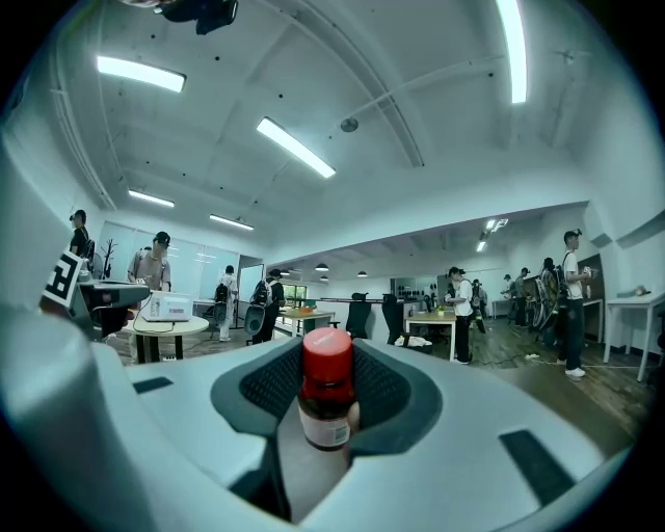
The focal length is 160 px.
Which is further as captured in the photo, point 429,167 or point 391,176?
point 391,176

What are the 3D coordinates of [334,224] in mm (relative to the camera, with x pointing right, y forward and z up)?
(83, 3592, 872)

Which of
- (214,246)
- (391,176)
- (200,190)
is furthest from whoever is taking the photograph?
(214,246)

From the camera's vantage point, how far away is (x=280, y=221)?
5.321 m

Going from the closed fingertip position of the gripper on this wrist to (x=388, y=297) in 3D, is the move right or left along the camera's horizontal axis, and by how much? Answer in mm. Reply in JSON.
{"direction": "right", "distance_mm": 817}

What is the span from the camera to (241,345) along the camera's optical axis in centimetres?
264.8

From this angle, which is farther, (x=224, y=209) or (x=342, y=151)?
(x=224, y=209)

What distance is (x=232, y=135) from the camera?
2.027 meters

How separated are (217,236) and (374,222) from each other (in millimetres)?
4610

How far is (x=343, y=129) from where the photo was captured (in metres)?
1.393

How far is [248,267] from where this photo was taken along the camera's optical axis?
11.896 feet

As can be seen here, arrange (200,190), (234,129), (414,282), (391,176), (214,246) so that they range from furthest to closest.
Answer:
(414,282) > (214,246) > (200,190) > (391,176) > (234,129)

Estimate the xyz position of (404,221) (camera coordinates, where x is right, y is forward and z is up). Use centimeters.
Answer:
(126.8, 249.2, 69.3)

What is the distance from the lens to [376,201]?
114.86 inches

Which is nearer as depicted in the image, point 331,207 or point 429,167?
point 429,167

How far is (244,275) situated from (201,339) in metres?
1.797

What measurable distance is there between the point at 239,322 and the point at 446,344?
519.3cm

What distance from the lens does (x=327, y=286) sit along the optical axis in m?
6.379

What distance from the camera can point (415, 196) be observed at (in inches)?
95.07

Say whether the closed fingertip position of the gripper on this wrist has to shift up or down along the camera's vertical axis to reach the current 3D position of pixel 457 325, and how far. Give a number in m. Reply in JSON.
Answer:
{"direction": "down", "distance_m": 1.017}

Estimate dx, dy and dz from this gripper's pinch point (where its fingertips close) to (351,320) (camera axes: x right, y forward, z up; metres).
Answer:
(0.371, 2.481, -0.948)

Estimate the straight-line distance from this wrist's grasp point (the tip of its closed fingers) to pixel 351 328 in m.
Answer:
2.566

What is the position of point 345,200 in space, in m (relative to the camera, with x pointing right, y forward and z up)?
(0.345, 3.459, 1.436)

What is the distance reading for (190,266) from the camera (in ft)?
11.910

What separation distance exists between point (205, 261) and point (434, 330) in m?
6.662

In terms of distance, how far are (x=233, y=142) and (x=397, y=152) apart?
2985 mm

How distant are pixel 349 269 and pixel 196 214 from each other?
5.535 meters
